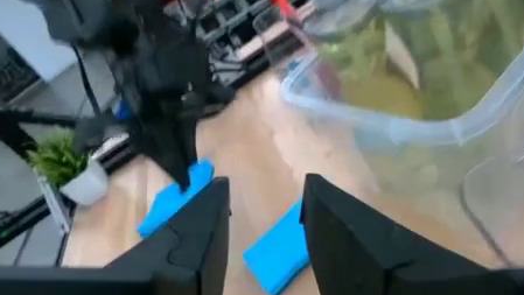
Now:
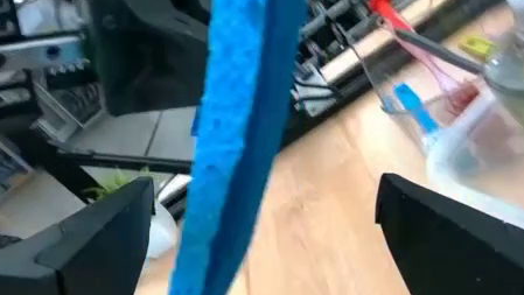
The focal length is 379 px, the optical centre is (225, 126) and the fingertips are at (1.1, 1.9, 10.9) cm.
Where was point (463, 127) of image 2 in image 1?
[305, 63]
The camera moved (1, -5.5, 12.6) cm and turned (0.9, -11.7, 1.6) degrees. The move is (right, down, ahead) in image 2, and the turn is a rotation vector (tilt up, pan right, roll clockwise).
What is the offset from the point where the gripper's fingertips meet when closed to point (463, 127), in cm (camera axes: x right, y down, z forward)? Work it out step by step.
Same point in image 1: (305, 63)
Lens distortion: small
Corrected for the turn = (305, 63) rotated by (-0.9, 11.7, -1.6) degrees = (388, 62)
Disparity in x = 388 − 463 = -75 px
Pixels from centre = 388 − 225 = 163 px
Depth = (focal length × move right − pixels from centre × move ahead) / disparity = (379 × 1 − 163 × 12.6) / (-75) = (379 − 2053.8) / (-75) = -1674.8 / (-75) = 22.3 cm
Right of the camera ≈ 14.2 cm
Down from the camera ≈ 0.1 cm
From the fingertips = (right, down, depth) − fingertips = (14.2, 0.1, 22.3) − (1.1, 1.9, 10.9) = (13.1, -1.8, 11.4) cm
Between the fingers? no
